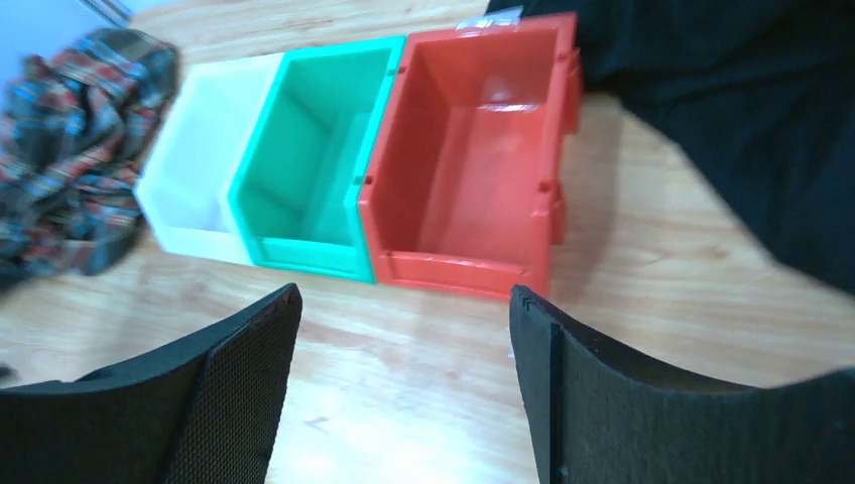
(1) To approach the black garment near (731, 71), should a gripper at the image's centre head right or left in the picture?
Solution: Right
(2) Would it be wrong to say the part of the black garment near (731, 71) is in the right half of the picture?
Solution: No
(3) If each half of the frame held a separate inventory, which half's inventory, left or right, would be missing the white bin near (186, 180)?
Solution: Right
